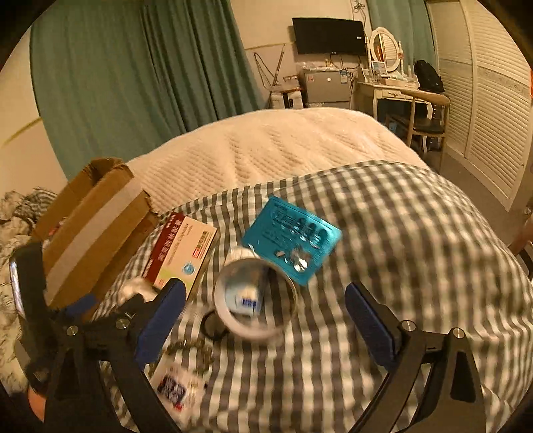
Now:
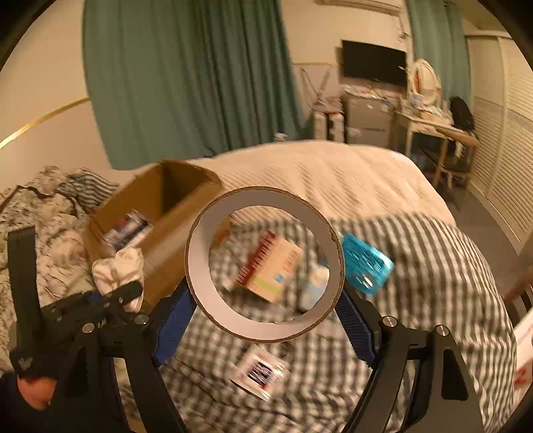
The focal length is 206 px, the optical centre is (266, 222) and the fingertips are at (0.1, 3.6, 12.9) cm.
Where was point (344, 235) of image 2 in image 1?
[269, 199]
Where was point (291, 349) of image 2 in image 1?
[212, 360]
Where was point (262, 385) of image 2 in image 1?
[177, 407]
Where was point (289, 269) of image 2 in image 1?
[199, 255]
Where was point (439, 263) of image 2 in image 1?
[416, 218]
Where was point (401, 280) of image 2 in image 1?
[358, 252]
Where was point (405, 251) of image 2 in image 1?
[359, 208]
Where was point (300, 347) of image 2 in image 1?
[224, 358]
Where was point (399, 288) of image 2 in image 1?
[356, 266]
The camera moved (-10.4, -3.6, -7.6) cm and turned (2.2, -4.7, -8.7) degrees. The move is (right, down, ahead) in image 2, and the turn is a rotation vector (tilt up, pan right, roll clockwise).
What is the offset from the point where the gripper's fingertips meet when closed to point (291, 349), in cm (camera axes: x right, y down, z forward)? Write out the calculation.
Same point in image 1: (212, 360)
Lens distortion: too large to triangulate
Estimated depth ≈ 25.3 cm
Right of the camera ≈ 3.5 cm
Down from the camera ≈ 18.1 cm
Offset = (right, down, depth) - fingertips = (3.5, 18.1, 25.3) - (0.1, 3.6, 12.9) = (3.4, 14.5, 12.4) cm
Between the fingers? no
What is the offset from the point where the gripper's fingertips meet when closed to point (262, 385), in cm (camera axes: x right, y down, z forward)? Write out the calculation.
Same point in image 1: (177, 407)
Lens distortion: too large to triangulate
Estimated depth ≈ 20.6 cm
Right of the camera ≈ -0.6 cm
Down from the camera ≈ 21.3 cm
Offset = (right, down, depth) - fingertips = (-0.6, 21.3, 20.6) - (0.1, 3.6, 12.9) = (-0.7, 17.7, 7.7) cm
Between the fingers? no
